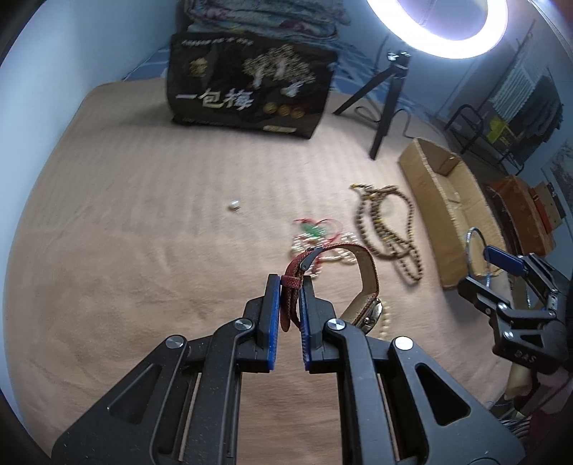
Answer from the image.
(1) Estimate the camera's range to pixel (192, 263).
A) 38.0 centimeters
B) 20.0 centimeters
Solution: B)
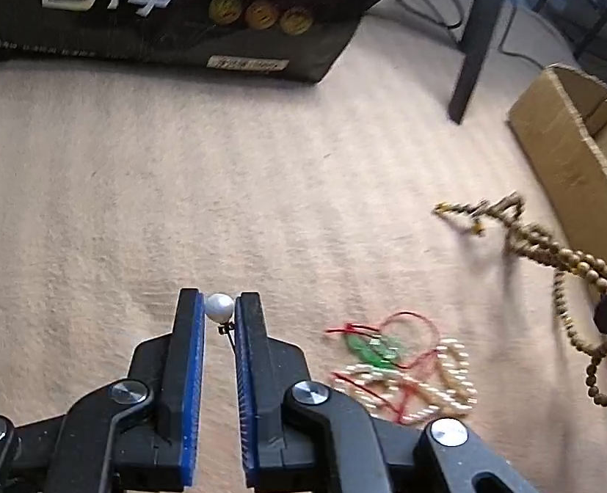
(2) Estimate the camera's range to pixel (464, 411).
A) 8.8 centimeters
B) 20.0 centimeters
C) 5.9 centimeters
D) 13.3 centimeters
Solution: B)
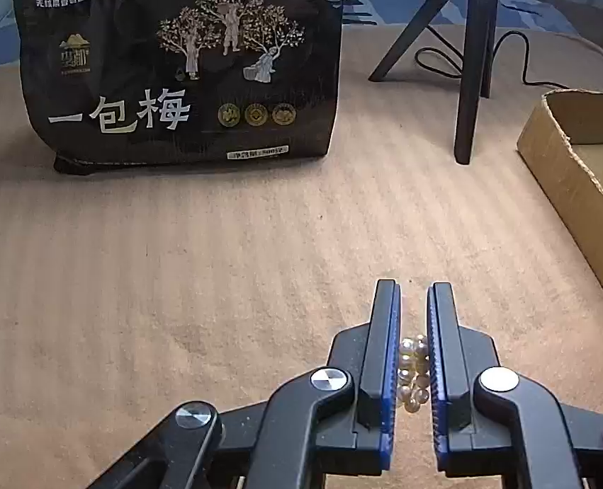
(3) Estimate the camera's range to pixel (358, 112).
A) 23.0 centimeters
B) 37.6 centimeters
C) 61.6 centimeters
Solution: B)
